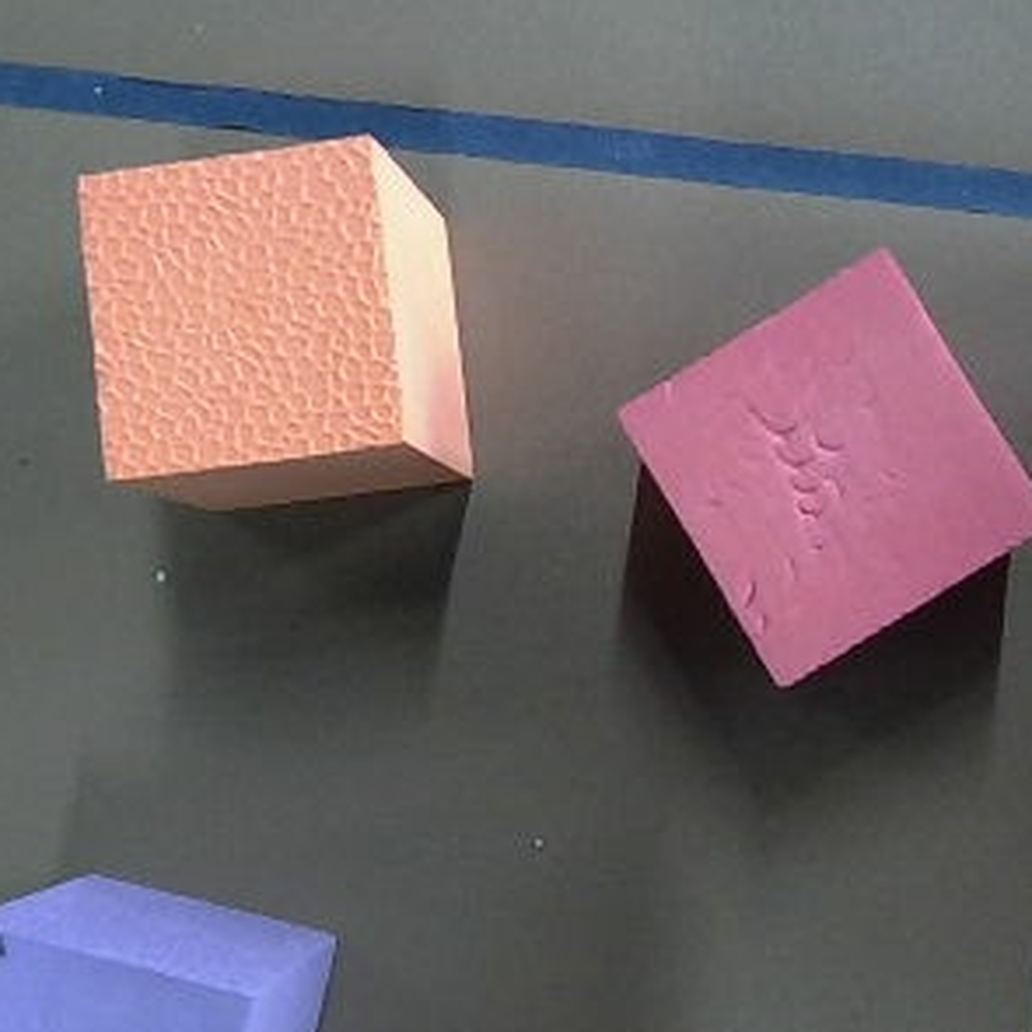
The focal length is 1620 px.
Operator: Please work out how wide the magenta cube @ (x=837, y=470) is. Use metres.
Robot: 0.059m
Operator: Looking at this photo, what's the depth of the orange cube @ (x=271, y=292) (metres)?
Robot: 0.310m
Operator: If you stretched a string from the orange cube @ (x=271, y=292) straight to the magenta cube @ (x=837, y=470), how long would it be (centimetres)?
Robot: 11.3cm
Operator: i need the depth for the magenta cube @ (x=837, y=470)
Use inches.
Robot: 11.9in
